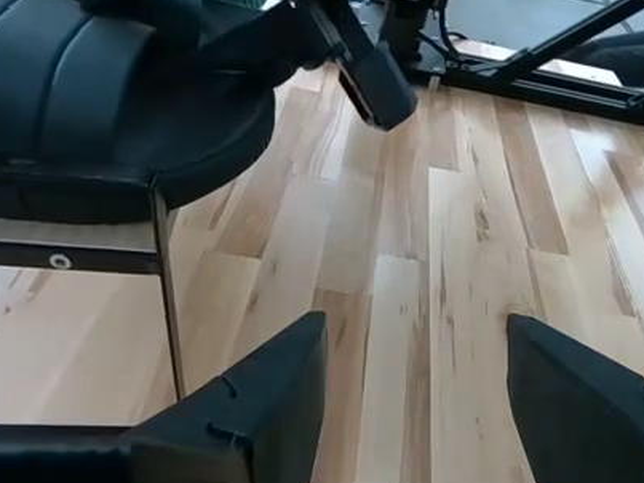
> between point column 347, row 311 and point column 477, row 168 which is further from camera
Probably point column 477, row 168.
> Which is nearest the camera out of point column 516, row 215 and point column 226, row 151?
The nearer one is point column 226, row 151.
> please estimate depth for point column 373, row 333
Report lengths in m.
It's about 0.371m away.
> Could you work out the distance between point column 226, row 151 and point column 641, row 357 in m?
Best guess: 0.358m.
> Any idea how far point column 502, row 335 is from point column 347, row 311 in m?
Best guess: 0.120m.
